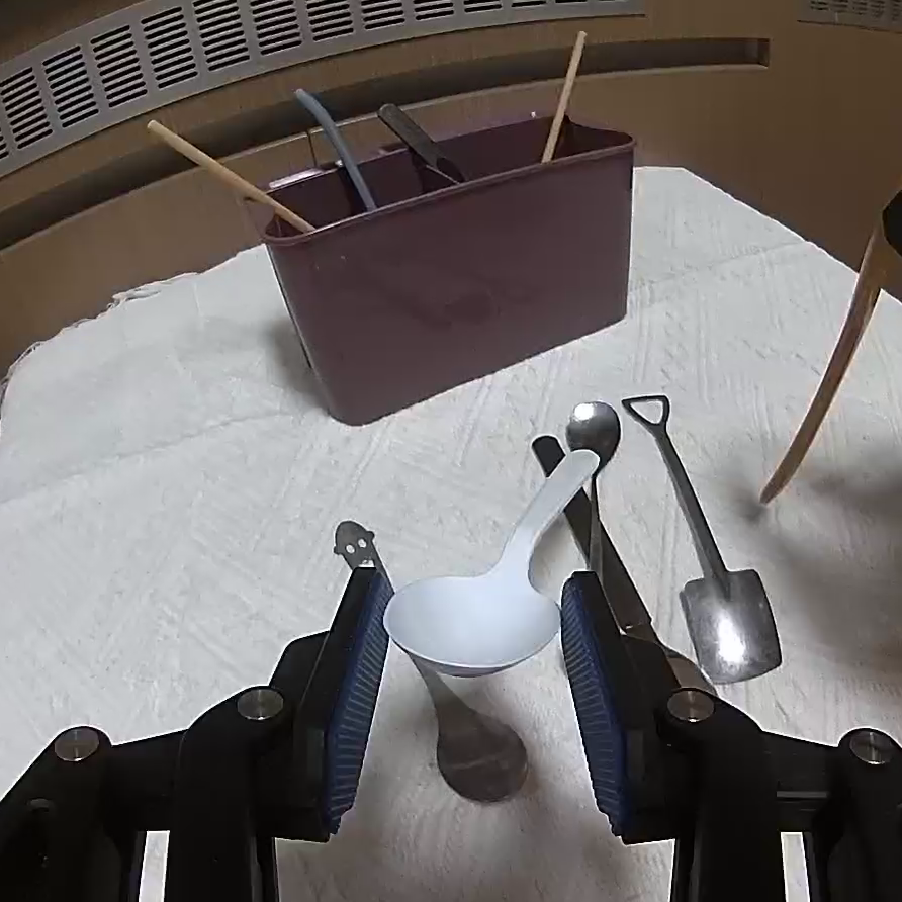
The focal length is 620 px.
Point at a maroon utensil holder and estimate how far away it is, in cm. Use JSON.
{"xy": [458, 302], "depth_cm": 28.9}
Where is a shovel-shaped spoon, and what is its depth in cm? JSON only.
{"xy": [726, 628], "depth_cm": 20.4}
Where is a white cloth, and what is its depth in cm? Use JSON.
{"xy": [165, 546], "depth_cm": 26.2}
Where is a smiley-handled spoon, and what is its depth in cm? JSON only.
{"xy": [479, 759], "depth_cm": 18.3}
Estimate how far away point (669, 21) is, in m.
0.437
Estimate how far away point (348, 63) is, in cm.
38.5
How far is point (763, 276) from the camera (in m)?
0.369
